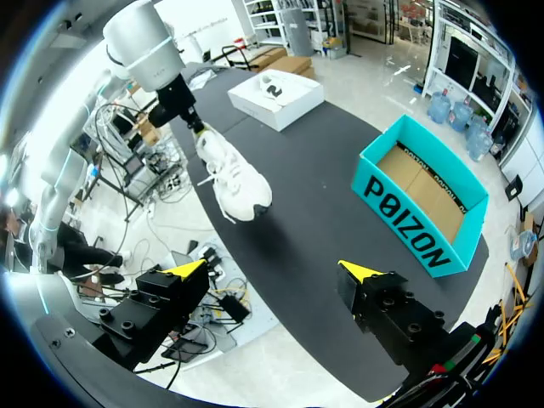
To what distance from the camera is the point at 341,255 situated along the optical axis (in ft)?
1.461

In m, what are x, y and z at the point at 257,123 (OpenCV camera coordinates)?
(-0.073, -0.340, 0.747)

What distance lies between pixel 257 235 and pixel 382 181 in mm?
375

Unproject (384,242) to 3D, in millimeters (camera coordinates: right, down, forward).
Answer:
(312, 119, 427)

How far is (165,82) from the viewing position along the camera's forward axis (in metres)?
0.225

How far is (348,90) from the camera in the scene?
193.9cm

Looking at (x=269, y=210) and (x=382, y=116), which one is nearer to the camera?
(x=269, y=210)

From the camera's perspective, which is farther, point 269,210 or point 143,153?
point 143,153

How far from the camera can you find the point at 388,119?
62.92 inches

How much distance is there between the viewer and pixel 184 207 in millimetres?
1632

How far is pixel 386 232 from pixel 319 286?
0.244 metres

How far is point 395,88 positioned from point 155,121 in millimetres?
2971

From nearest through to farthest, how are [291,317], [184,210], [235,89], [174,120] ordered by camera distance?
[291,317] < [235,89] < [174,120] < [184,210]

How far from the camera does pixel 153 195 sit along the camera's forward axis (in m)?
1.814

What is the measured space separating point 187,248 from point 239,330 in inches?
33.02

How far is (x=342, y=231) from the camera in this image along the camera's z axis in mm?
472

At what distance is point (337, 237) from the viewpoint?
18.45 inches

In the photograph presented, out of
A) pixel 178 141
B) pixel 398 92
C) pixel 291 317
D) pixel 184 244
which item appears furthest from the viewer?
pixel 398 92

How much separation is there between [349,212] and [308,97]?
1.649 ft

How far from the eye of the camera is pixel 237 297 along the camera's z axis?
3.456ft

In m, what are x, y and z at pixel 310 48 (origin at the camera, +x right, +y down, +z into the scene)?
(0.745, -3.056, 2.591)

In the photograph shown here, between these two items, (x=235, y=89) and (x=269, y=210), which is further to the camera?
(x=235, y=89)

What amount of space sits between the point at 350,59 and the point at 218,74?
9.247 feet
